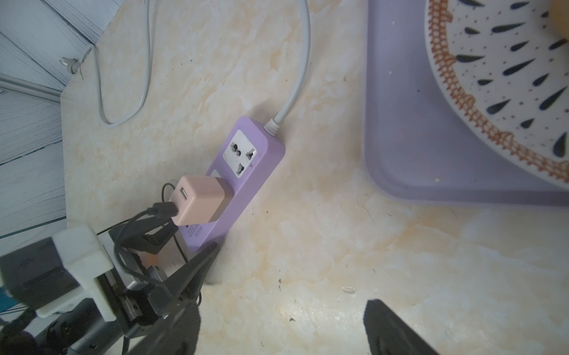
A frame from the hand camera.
(1) I'd like to know how much farther the pale pink plug adapter at pixel (x=200, y=199) is than the point at (x=413, y=137) from where the camera is.
Solution: ~1.1 in
(2) How far off is the power strip at pixel (x=268, y=156) from whoever took this picture?
Solution: ~7.4 in
(3) Between the point at (x=430, y=135) and the point at (x=280, y=23), which is at greater depth?
Solution: the point at (x=280, y=23)
(4) Judging from the image, how far is the power strip at pixel (x=268, y=156) from the point at (x=252, y=303)?
Solution: ~6.2 in
(5) What is the distance between the camera and the point at (x=252, y=303)?
Solution: ~8.9 in
